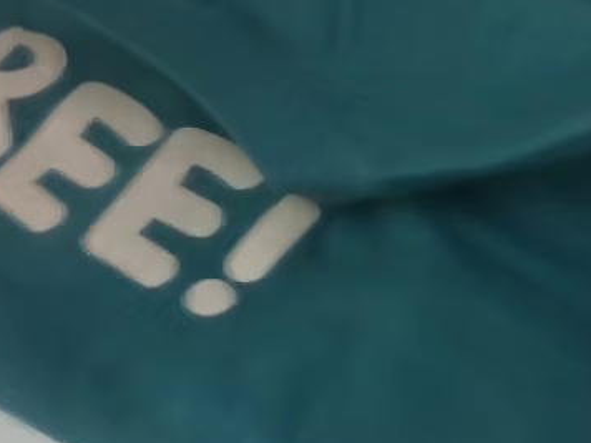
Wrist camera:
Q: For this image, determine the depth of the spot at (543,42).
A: Approximately 30.1 cm.
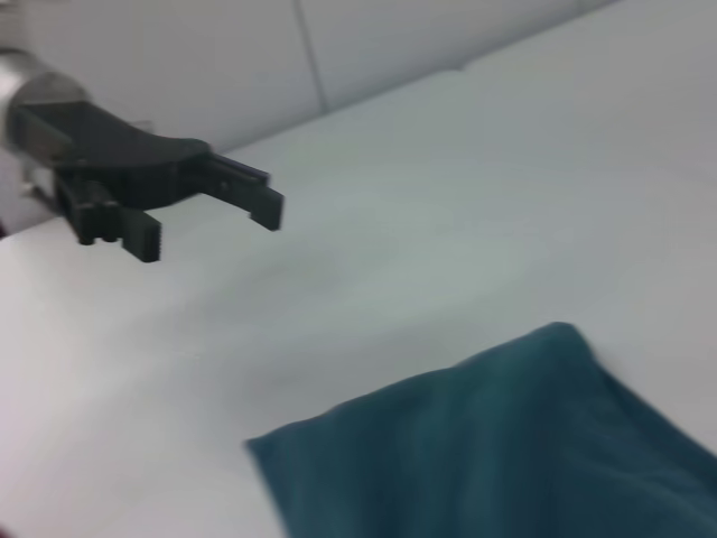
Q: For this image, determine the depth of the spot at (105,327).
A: Approximately 57.6 cm.
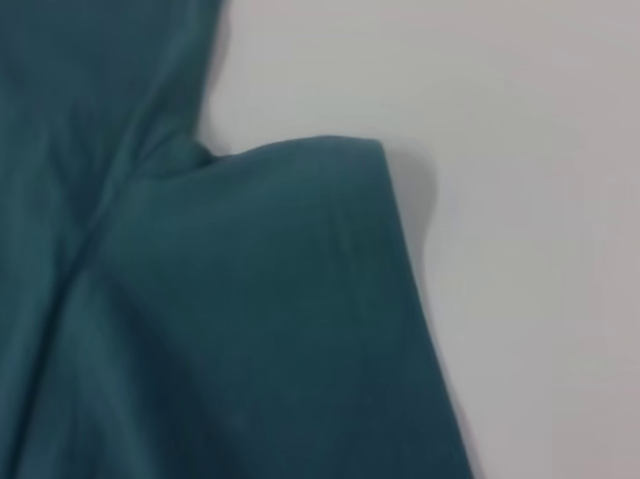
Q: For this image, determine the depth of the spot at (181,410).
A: Approximately 25.0 cm.
